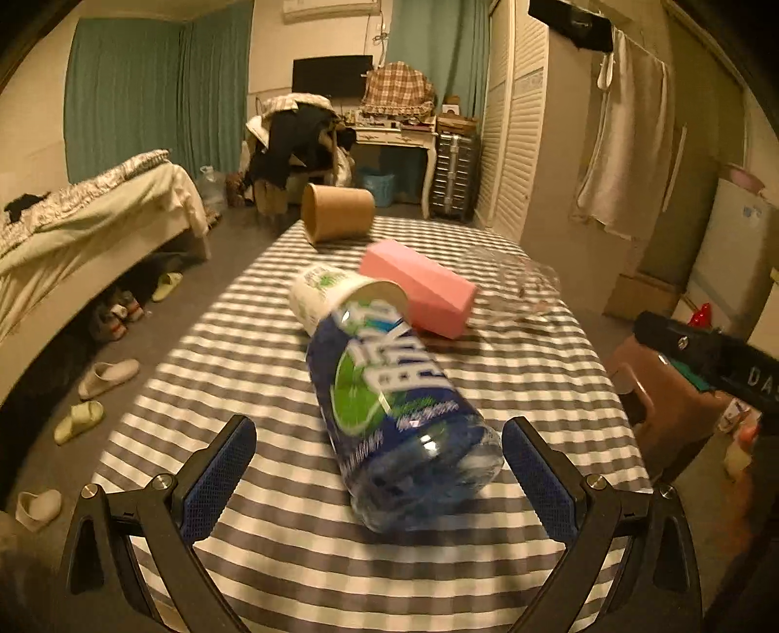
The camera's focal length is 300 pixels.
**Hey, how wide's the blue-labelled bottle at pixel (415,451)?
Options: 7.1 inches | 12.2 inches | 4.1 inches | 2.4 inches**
2.4 inches

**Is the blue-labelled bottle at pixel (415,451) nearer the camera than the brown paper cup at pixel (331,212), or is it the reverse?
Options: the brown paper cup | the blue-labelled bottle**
the blue-labelled bottle

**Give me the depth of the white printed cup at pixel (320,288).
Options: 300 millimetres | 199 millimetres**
199 millimetres

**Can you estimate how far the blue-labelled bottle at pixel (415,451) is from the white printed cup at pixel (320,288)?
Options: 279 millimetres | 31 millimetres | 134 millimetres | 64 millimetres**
134 millimetres

